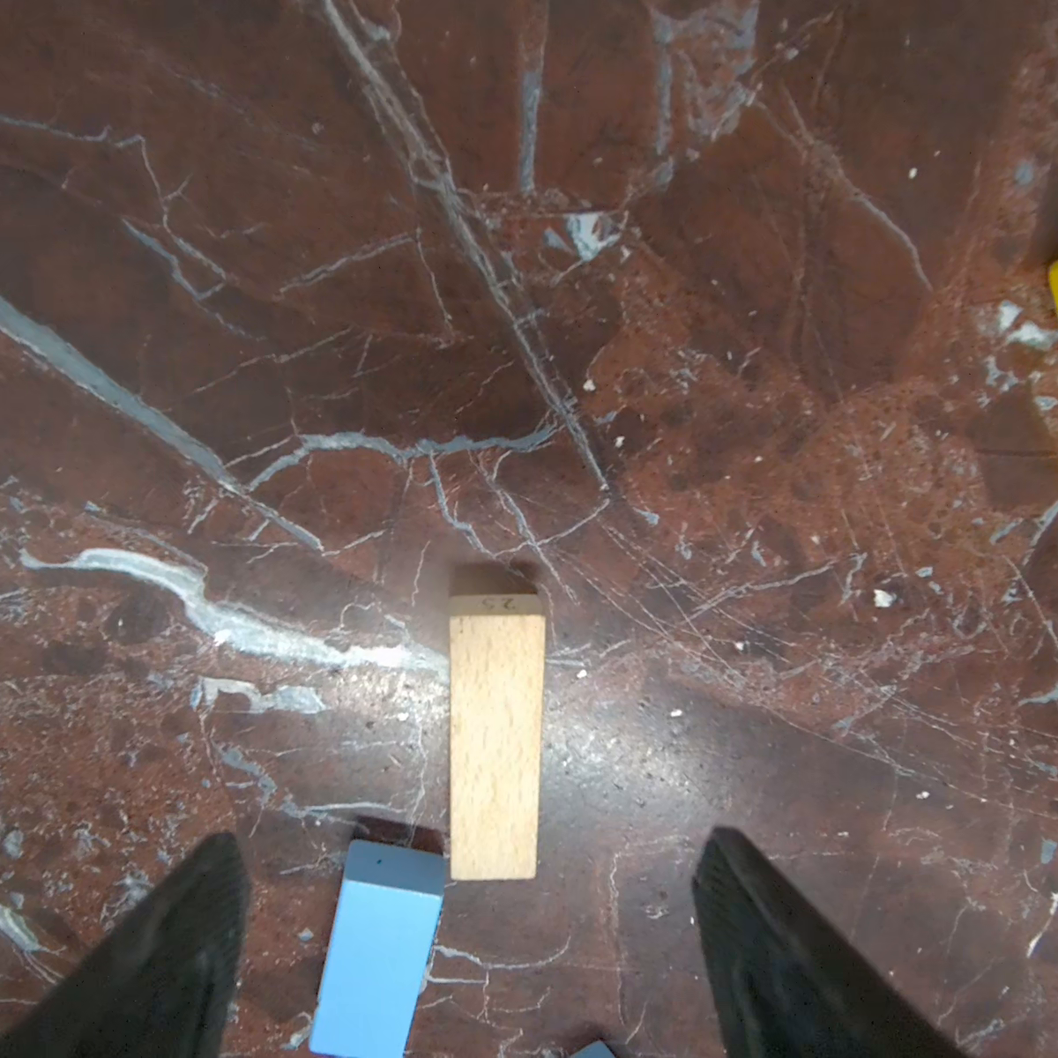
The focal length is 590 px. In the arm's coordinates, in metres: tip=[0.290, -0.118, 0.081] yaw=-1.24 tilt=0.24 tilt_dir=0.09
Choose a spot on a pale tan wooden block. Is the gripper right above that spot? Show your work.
Pale tan wooden block: pixel (496, 622)
Going straight down, the gripper lands at: (460, 679)
Error right in the image ≈ 0.009 m
Error up in the image ≈ 0.014 m
Image right, in the arm's axes = (cos(yaw), sin(yaw)) = (cos(-1.24), sin(-1.24)) = (0.325, -0.946)
Image up, in the arm's axes = (-sin(yaw), cos(yaw)) = (0.946, 0.325)
Move = error right × image right + error up × image up = 0.009 × (0.325, -0.946) + 0.014 × (0.946, 0.325) = (0.016, -0.004) m
Target = tip + move = (0.290, -0.118) + (0.016, -0.004) = (0.306, -0.122) m
Distance to move = √(0.016² + (-0.004)²) = 0.016 m
Lined up (within 0.02 m)? 0.016 < 0.02, so yes
